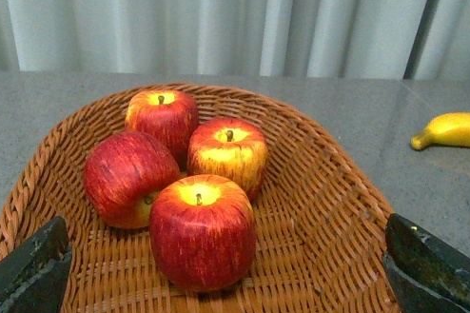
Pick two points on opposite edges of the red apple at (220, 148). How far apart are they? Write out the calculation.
Physical size ~ 6.3 cm
Edges: (191, 136), (265, 167)
Apparent size = sqrt((265 - 191)**2 + (167 - 136)**2) = 80 px
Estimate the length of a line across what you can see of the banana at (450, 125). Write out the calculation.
Physical size ~ 3.7 cm
Edges: (450, 114), (450, 145)
Apparent size = 145 - 114 = 31 px
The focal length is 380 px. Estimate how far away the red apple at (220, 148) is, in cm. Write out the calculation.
Distance = focal length * physical size / apparent size = 380 * 6.3 / 80 = 29.9 cm
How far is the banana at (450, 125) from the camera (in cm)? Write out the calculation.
Distance = focal length * physical size / apparent size = 380 * 3.7 / 31 = 45.4 cm
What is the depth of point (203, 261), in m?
0.223
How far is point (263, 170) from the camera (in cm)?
29.5
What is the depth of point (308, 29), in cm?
62.3
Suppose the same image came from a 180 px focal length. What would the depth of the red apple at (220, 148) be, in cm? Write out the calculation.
Distance = focal length * physical size / apparent size = 180 * 6.3 / 80 = 14.2 cm
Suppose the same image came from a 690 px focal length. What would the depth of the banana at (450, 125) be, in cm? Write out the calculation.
Distance = focal length * physical size / apparent size = 690 * 3.7 / 31 = 82.4 cm
